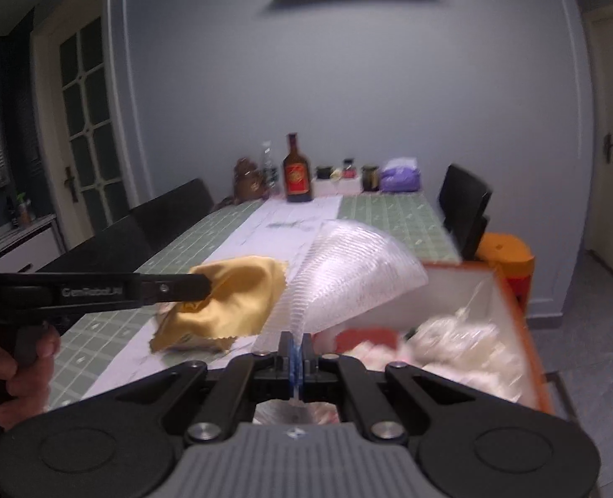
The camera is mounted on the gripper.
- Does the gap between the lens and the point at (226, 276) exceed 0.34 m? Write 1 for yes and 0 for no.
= 0
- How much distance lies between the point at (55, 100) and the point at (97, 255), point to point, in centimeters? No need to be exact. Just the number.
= 168
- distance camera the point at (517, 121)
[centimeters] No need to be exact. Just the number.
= 100
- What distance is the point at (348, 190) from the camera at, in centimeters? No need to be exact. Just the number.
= 118
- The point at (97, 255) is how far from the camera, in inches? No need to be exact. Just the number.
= 27
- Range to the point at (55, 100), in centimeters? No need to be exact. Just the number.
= 140
